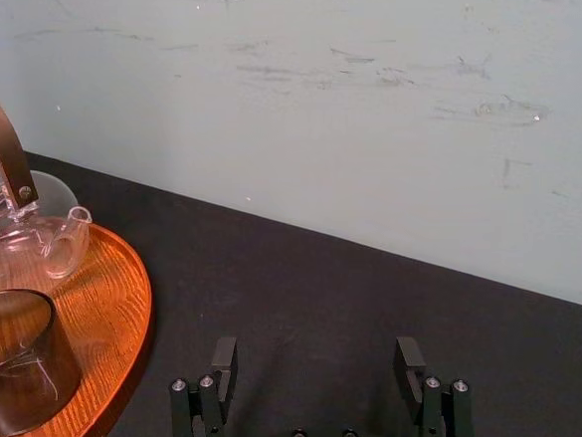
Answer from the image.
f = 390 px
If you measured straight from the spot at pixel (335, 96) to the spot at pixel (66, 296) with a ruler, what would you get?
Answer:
approximately 29.5 centimetres
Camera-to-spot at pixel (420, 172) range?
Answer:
approximately 35.6 centimetres
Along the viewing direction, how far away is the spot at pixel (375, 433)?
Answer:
approximately 24.2 centimetres
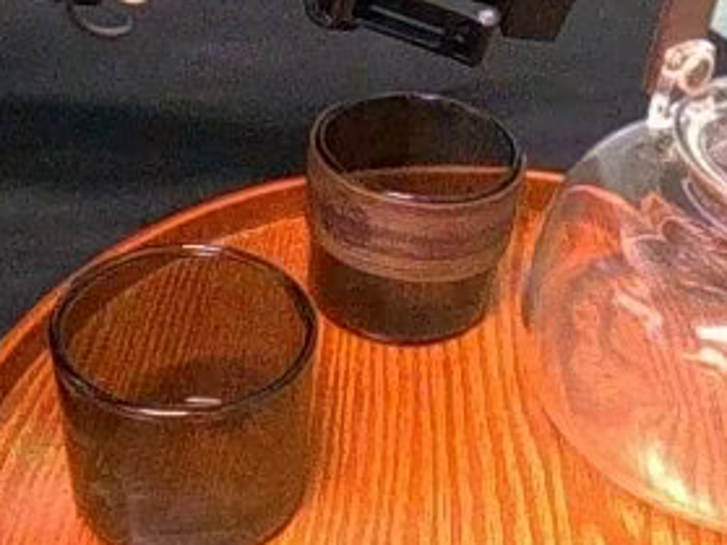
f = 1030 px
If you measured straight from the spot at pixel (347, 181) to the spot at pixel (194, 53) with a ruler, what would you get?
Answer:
approximately 23.2 centimetres
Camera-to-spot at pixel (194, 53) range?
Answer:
approximately 52.6 centimetres
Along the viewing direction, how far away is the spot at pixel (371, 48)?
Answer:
approximately 54.8 centimetres
